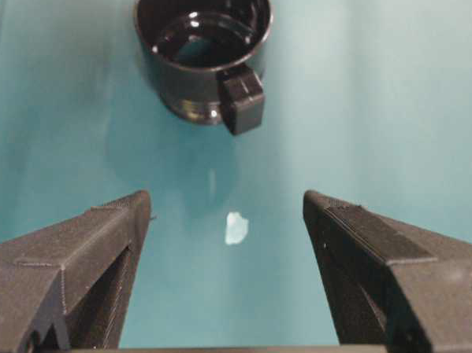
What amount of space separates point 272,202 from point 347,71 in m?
0.104

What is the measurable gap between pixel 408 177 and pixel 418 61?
0.084 metres

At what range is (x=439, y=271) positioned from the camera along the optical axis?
0.308 feet

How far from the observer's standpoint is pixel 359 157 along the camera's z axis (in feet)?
0.984

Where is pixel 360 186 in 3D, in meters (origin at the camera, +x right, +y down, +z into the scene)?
(0.073, 0.006, 0.293)

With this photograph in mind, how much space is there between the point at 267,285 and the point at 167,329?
0.057 m

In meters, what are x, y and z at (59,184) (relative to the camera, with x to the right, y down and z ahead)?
(-0.102, 0.005, 0.289)

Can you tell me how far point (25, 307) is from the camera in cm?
8.6

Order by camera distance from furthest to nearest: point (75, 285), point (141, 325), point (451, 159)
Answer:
point (451, 159)
point (141, 325)
point (75, 285)

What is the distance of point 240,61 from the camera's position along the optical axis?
248 mm

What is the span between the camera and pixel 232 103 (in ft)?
0.808

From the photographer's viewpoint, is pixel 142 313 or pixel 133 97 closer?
pixel 142 313

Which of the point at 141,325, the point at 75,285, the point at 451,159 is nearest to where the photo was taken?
the point at 75,285

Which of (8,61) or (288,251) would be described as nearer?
(288,251)

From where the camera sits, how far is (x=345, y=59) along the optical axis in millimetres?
327

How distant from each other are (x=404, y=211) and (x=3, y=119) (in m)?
0.245

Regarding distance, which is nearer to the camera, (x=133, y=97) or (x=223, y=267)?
(x=223, y=267)

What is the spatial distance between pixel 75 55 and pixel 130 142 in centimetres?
7.5

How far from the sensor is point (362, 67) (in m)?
0.325

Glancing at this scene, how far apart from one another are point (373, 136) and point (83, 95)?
0.594 ft

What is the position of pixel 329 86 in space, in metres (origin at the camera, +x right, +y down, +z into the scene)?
(0.060, -0.057, 0.319)

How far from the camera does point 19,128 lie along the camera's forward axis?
0.991 ft

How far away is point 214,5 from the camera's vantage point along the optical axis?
305 millimetres
